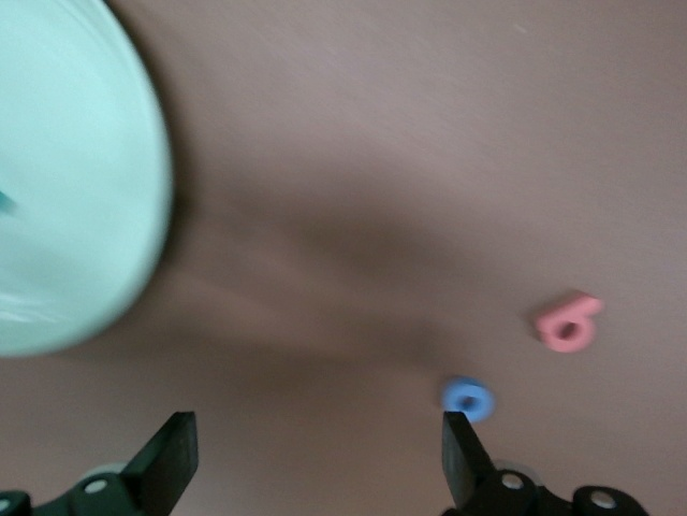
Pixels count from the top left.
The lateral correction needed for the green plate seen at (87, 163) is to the left.
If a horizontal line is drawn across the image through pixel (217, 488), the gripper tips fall above it.
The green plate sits 0.200m from the camera.
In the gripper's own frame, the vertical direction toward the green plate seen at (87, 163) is up.
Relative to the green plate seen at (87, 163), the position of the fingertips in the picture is lower.
